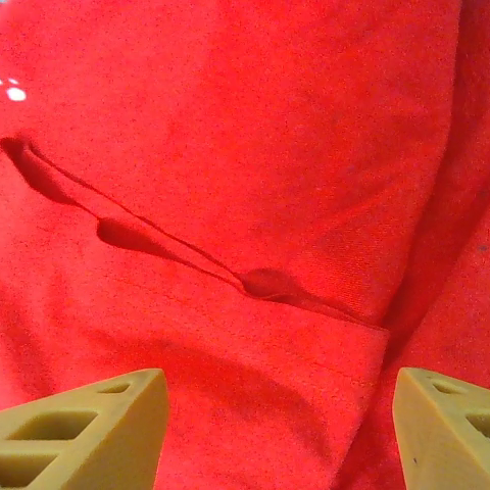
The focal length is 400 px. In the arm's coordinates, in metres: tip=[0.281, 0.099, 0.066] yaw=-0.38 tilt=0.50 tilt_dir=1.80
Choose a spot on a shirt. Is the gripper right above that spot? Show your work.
Shirt: at (261, 281)
Going straight down, the gripper lands at: (323, 330)
Error right in the picture ~ -0.023 m
Error up in the picture ~ 0.017 m
Picture right, in the arm's axes = (cos(yaw), sin(yaw)) = (cos(-0.38), sin(-0.38)) = (0.929, -0.371)
Picture up, in the arm's axes = (-sin(yaw), cos(yaw)) = (0.371, 0.929)
Move = error right * picture right + error up * picture up = -0.023 * (0.929, -0.371) + 0.017 * (0.371, 0.929) = (-0.015, 0.024) m
Target = tip + move = (0.281, 0.099) + (-0.015, 0.024) = (0.266, 0.123) m
Length of the move = sqrt((-0.015)**2 + 0.024**2) = 0.028 m
Lined up (within 0.02 m)? 0.028 >= 0.02, so no
